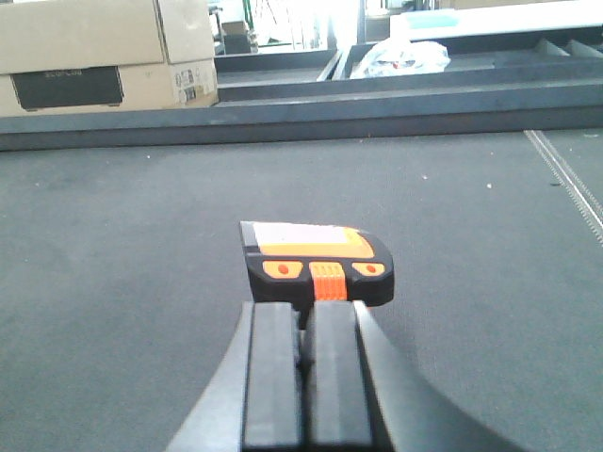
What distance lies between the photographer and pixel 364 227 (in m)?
0.62

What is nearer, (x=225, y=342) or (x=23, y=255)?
(x=225, y=342)

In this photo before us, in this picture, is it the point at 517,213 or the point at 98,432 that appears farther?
the point at 517,213

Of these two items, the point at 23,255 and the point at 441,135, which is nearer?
the point at 23,255

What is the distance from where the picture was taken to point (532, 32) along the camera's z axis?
5.689ft

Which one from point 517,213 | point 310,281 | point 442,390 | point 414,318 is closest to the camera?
point 310,281

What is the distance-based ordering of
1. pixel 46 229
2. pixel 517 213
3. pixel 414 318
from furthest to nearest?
pixel 46 229 → pixel 517 213 → pixel 414 318

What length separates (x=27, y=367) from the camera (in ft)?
1.55

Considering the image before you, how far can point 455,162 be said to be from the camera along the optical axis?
76.7 centimetres

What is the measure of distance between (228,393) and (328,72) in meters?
1.53

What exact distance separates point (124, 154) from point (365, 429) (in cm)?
99.2

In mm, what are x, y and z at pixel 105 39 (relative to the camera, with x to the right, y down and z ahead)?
(-384, -341, 933)

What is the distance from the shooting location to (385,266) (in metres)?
0.29

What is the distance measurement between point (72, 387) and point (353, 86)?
2.876ft

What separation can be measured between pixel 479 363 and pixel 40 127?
100.7cm

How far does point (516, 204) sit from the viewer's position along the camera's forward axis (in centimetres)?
63.1

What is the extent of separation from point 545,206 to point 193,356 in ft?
1.57

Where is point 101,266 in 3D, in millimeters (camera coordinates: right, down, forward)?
(-261, 72, 622)

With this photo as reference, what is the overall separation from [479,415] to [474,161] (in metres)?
0.48

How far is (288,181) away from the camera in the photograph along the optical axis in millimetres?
781

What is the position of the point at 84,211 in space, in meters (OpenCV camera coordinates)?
(-0.350, 0.000, 0.768)

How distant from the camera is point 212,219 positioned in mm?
693

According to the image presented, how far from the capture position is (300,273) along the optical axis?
27.6 cm
